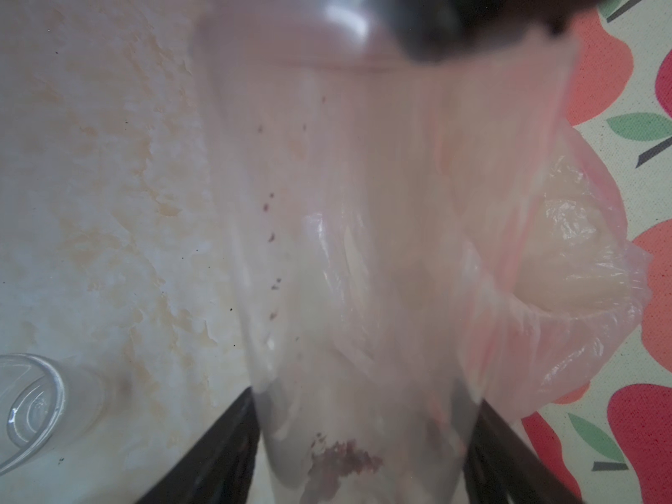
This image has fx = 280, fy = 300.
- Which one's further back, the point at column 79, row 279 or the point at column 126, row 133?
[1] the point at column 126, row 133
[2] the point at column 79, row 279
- [1]
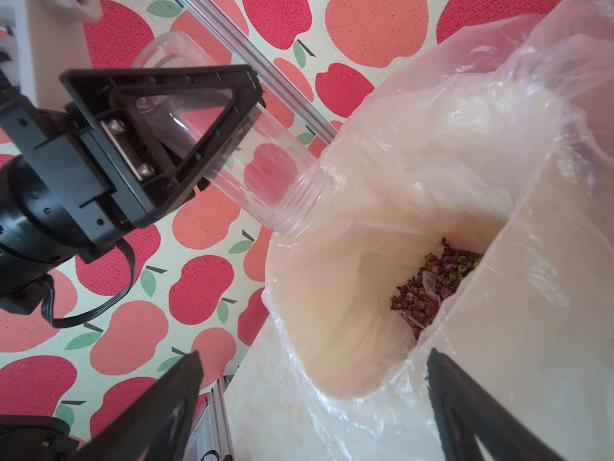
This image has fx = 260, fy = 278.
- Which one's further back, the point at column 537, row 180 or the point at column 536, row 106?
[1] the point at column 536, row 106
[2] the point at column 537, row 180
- [1]
